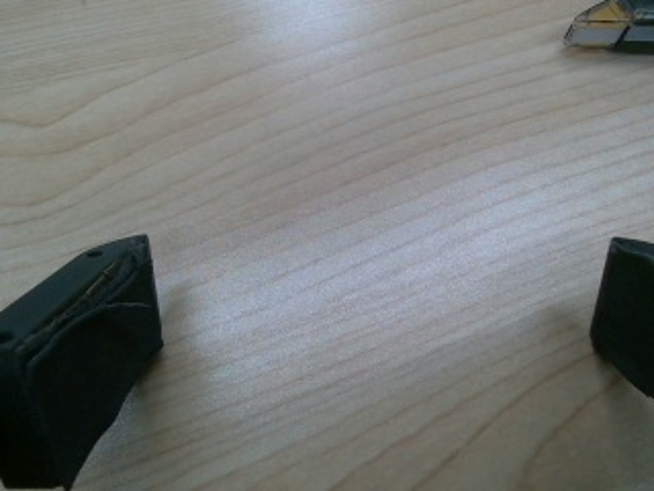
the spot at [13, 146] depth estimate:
4.6 inches
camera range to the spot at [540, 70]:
5.0 inches
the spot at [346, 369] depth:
3.7 inches
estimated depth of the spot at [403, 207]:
4.3 inches
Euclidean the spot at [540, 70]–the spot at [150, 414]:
5.3 inches
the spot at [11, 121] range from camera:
4.8 inches
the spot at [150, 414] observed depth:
3.6 inches
